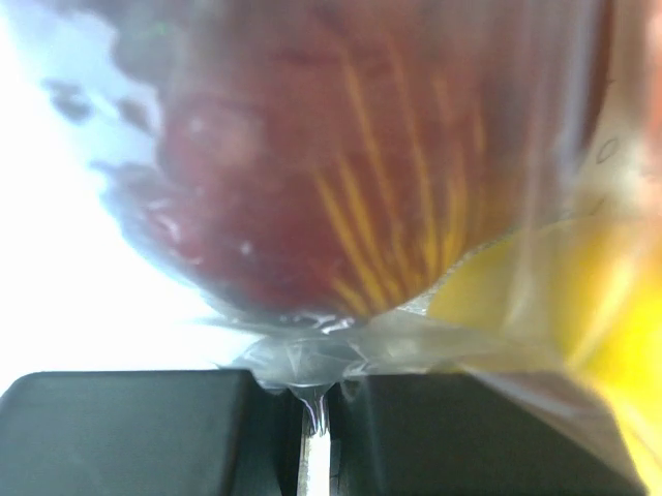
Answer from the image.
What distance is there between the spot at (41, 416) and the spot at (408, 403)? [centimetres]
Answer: My estimate is 3.1 centimetres.
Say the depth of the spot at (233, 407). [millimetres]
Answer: Maybe 41 millimetres.
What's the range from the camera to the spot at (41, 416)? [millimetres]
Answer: 31 millimetres.
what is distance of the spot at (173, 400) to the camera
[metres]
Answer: I'd estimate 0.032 metres.
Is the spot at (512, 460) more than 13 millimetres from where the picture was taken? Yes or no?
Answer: Yes.
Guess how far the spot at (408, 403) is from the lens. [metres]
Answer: 0.038 metres.
